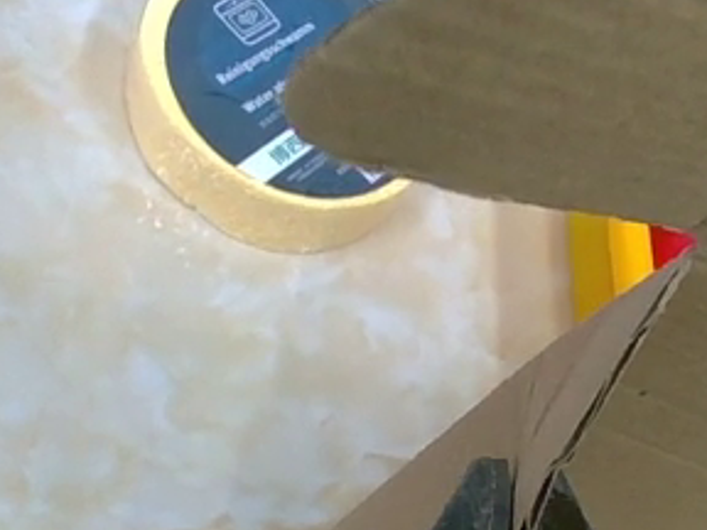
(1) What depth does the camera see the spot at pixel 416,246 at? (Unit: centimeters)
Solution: 38.9
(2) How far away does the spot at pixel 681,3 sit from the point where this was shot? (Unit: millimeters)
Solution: 85
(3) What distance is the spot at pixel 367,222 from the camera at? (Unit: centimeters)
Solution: 36.3
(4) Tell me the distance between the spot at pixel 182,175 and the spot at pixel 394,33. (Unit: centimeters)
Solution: 26.4
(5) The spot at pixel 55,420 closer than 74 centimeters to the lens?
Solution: Yes
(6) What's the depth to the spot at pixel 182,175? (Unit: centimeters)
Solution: 34.5
